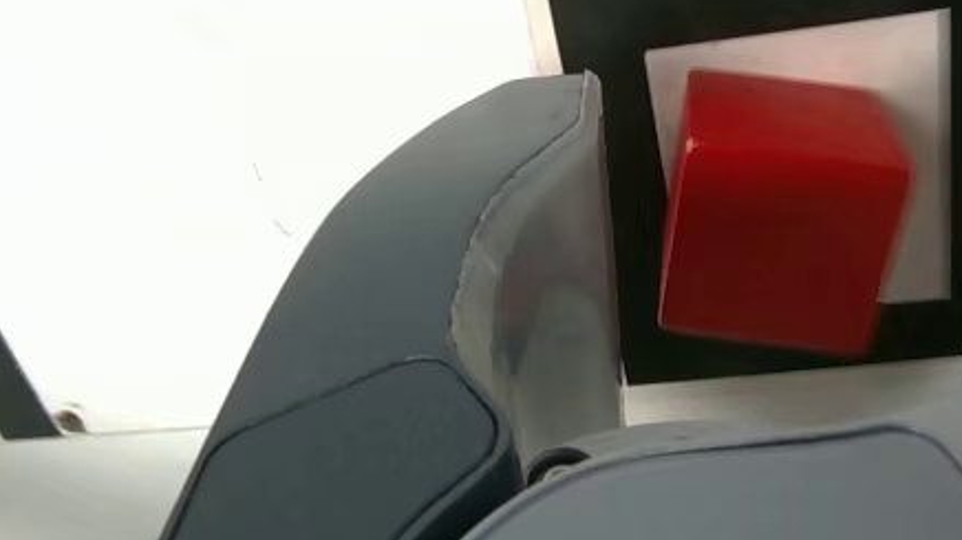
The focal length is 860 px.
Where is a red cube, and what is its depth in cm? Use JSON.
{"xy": [791, 184], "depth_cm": 15.3}
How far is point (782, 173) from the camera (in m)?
0.153
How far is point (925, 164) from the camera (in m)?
0.188
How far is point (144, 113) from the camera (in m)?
0.201
